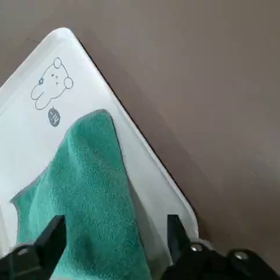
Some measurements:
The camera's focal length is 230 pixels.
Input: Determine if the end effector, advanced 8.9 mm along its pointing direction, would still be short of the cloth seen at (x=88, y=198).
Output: Yes.
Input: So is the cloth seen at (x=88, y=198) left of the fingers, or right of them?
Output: Left.
